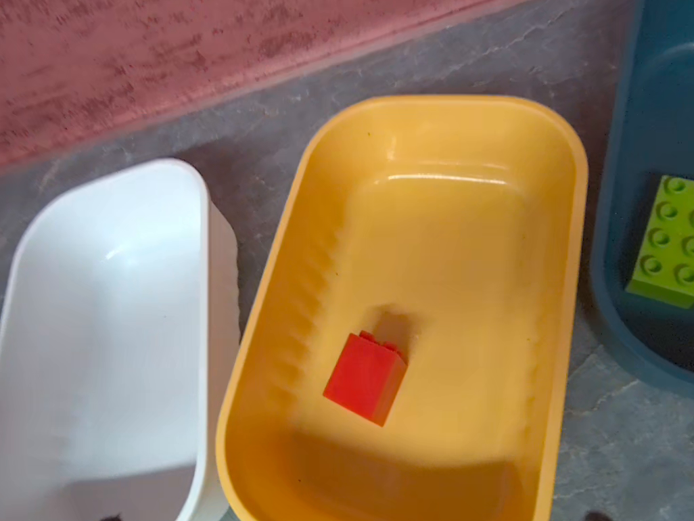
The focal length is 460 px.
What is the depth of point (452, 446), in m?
0.263
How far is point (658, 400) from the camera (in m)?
0.244
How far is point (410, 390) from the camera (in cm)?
28.1
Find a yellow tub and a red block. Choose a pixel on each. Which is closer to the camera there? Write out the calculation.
Yellow tub: pixel (427, 245), depth ≈ 31.1 cm
Red block: pixel (368, 375), depth ≈ 26.0 cm
Comparison: 26.0 < 31.1
Closer to the camera: red block
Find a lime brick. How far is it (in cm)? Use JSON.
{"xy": [670, 270], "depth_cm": 24.2}
